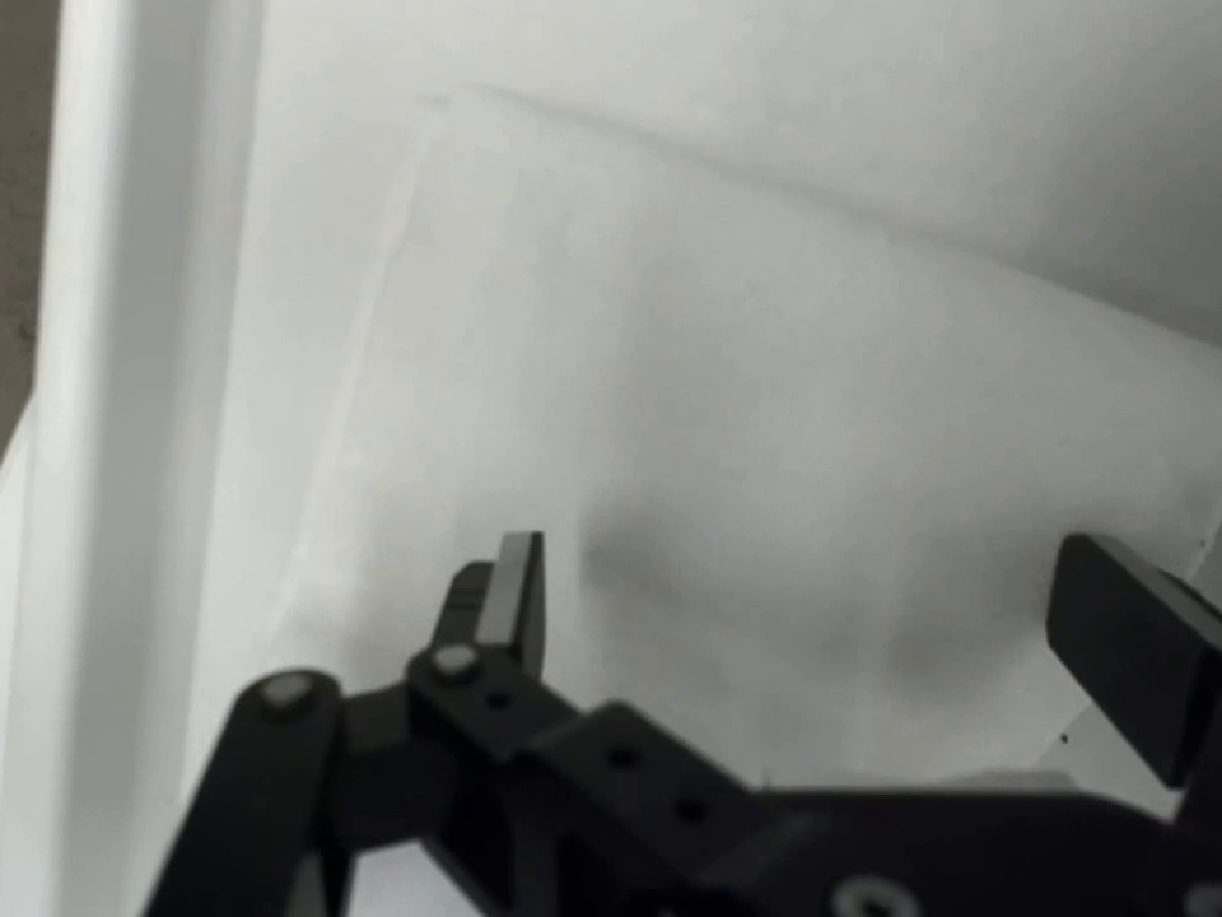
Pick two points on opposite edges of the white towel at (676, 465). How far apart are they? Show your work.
True size ≈ 13.4 cm
Opposite edges: (348, 371), (1051, 572)
Size in pixels = √((1051 - 348)² + (572 - 371)²) = 731 px
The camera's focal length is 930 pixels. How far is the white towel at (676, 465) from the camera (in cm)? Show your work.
Distance = focal length × true size / size in pixels = 930 × 13.4 / 731 = 17.0 cm
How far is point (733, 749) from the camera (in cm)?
18.2
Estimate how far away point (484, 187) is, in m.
0.167
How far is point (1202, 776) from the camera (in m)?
0.091
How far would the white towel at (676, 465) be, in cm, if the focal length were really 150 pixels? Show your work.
Distance = focal length × true size / size in pixels = 150 × 13.4 / 731 = 2.7 cm
